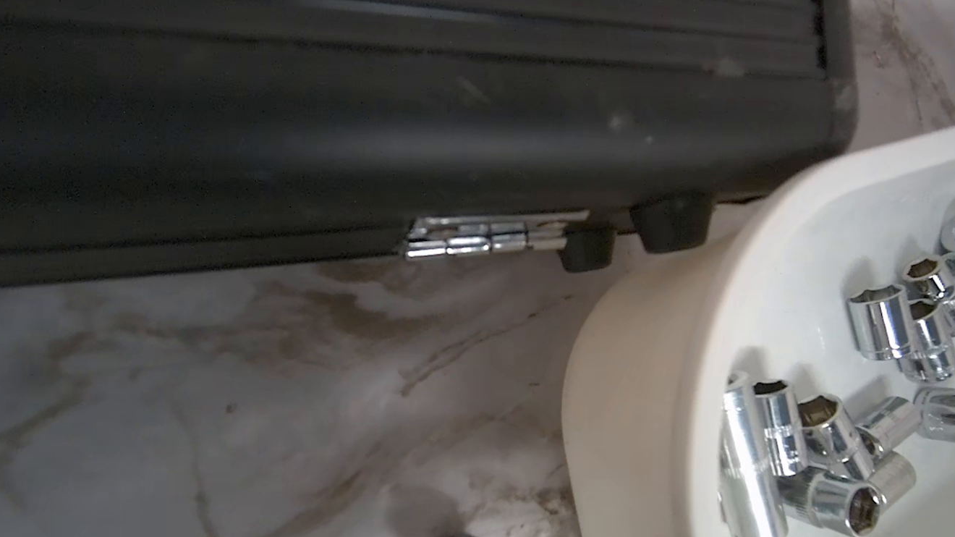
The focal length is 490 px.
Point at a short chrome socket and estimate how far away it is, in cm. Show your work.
Pixel: (834, 503)
Edges: (821, 526), (836, 476)
Size in the image = sqrt((836 - 821)^2 + (526 - 476)^2) = 52 px
Real size: about 1.5 cm
Depth = focal length * real size / size in the image = 490 * 1.5 / 52 = 14.1 cm
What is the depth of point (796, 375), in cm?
16.5
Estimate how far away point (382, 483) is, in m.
0.119
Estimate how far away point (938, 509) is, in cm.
19.6
